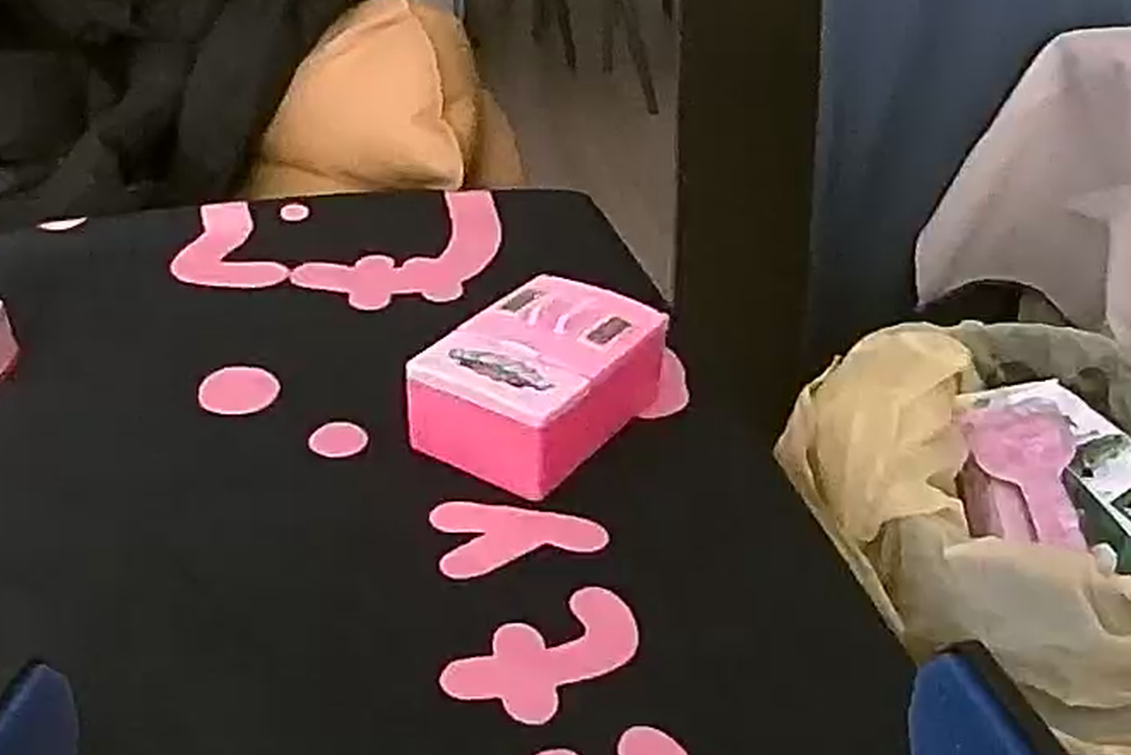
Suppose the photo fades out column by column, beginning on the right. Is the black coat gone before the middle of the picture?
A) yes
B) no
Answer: B)
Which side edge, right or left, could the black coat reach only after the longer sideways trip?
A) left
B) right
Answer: B)
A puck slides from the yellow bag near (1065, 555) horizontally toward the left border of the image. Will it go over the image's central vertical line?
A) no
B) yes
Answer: B)
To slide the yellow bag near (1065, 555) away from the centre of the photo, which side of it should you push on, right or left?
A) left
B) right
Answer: A)
